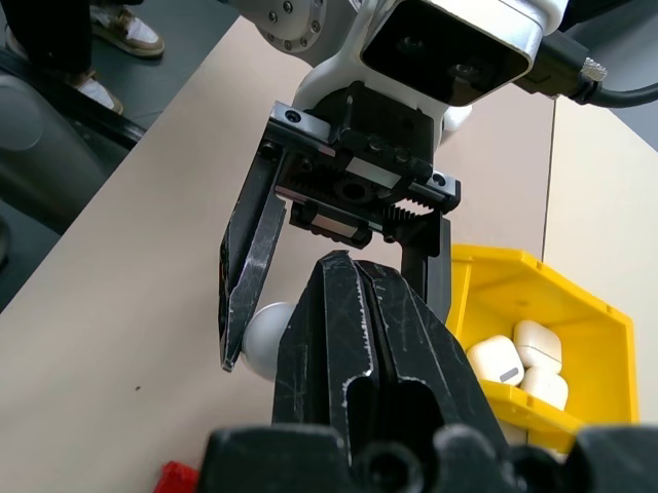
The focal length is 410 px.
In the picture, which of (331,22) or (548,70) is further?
(331,22)

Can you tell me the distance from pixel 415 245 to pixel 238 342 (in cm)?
7.9

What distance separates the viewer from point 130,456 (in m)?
0.224

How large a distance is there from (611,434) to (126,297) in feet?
0.833

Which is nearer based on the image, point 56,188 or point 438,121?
point 438,121

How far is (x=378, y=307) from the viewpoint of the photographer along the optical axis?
0.234ft

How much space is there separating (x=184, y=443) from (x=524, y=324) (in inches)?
11.06

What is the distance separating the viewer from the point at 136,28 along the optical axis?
0.996 meters

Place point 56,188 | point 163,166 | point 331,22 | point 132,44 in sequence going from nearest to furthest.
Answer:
point 331,22 < point 163,166 < point 56,188 < point 132,44

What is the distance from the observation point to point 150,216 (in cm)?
26.9

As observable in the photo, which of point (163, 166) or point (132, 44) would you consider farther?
point (132, 44)

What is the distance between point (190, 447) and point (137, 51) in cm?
105.5

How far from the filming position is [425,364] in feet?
0.205

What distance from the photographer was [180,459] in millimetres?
232

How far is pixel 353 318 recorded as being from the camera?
0.067m

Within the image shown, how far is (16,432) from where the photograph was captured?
207 millimetres

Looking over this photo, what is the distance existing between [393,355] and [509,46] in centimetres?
8.3

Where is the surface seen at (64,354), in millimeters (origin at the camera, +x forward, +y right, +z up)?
(226, -145, -61)

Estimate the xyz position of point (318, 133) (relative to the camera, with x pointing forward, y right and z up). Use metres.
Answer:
(0.132, -0.002, 0.037)

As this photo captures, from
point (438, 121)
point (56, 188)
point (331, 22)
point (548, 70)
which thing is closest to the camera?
point (548, 70)

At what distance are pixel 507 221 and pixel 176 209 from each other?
0.323 m

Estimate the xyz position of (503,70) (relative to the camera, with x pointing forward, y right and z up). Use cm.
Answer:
(10.7, 4.8, 4.7)

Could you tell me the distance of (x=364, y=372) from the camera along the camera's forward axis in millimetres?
59
